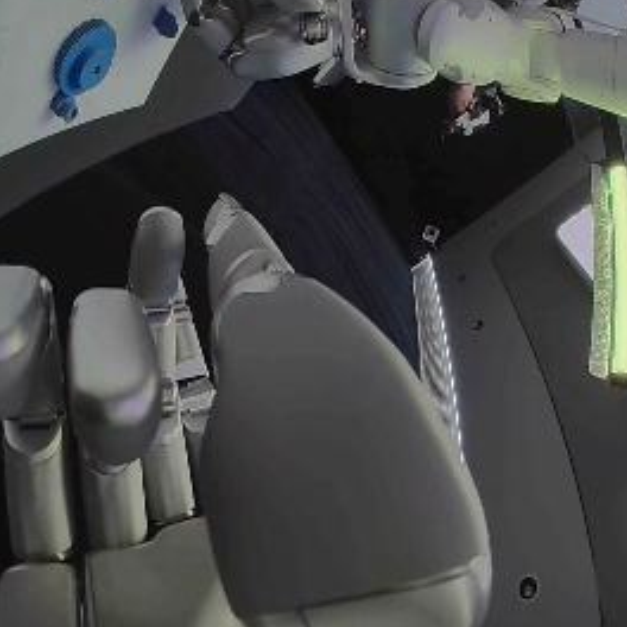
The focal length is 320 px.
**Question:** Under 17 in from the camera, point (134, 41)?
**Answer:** Yes.

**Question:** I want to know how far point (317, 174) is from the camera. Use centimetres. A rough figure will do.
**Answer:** Approximately 195 cm.

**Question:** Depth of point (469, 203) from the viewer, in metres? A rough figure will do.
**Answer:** Approximately 2.63 m.

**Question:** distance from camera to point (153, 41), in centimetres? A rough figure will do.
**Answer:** Approximately 26 cm.

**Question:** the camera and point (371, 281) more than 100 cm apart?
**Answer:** Yes.

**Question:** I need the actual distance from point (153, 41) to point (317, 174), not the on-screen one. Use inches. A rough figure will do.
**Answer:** Approximately 69 in.

